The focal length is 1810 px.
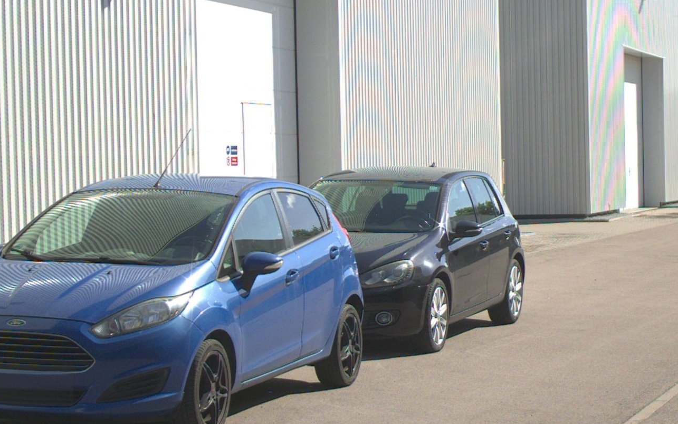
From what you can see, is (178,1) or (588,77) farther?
(588,77)

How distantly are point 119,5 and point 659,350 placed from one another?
7.34 m

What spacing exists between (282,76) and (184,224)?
41.4 feet

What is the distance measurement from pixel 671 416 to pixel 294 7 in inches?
606

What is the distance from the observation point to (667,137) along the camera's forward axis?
2107 inches

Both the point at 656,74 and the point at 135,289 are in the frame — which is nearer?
the point at 135,289

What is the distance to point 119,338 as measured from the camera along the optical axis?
9793 millimetres

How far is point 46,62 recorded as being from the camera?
17.8 metres

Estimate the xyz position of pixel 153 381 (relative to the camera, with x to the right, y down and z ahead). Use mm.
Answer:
(-996, 901, 9679)

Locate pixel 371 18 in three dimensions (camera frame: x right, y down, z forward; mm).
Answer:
(484, -2876, 27110)

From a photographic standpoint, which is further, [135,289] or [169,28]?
[169,28]

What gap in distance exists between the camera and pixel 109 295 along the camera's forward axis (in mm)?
9948

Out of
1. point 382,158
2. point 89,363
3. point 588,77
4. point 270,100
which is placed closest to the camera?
point 89,363

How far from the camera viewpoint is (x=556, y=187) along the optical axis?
4353 centimetres

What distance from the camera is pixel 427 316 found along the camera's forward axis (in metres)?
14.3

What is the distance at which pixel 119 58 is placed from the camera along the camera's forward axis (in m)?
19.3

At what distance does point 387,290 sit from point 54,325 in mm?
4957

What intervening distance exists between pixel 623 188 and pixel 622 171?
1.51 feet

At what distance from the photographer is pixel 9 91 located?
1717cm

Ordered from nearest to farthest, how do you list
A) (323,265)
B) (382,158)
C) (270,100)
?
(323,265), (270,100), (382,158)

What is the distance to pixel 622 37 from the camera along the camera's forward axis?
4530cm

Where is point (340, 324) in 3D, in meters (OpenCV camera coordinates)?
(0.01, 0.75, 12.09)

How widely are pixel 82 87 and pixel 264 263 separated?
8.31m
